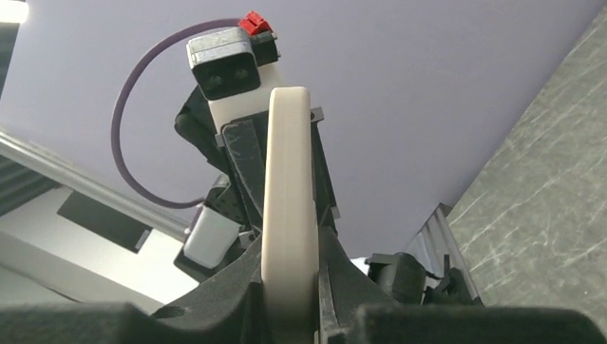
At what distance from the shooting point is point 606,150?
46.6cm

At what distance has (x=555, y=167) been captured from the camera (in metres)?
0.536

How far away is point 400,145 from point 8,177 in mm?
3526

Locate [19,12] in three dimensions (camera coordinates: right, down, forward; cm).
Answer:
(-162.3, -90.8, 239.9)

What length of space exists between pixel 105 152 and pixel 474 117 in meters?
0.717

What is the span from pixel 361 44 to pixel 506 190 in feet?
1.113

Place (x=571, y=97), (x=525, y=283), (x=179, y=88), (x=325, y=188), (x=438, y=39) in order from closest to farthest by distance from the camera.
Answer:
(x=325, y=188)
(x=525, y=283)
(x=571, y=97)
(x=438, y=39)
(x=179, y=88)

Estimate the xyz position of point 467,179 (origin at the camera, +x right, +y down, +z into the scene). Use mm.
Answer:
(315, 14, 780)

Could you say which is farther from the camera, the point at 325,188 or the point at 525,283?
the point at 525,283

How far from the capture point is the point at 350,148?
0.784m

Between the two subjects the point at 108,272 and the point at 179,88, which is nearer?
the point at 179,88

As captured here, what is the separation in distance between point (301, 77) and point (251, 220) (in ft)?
1.605

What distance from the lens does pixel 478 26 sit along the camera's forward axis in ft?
2.235

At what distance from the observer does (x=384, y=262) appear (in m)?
0.533

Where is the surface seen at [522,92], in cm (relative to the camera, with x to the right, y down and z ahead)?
(38.3, -13.8, 70.8)

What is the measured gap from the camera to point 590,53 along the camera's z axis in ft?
1.919

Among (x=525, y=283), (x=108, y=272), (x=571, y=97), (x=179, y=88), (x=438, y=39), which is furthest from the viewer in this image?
(x=108, y=272)

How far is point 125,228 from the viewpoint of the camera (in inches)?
37.98

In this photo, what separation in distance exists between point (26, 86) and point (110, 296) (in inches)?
113.95

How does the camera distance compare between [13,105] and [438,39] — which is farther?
[13,105]

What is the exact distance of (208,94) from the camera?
11.21 inches

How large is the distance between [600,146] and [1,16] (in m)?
2.838

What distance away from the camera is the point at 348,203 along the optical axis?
826 millimetres
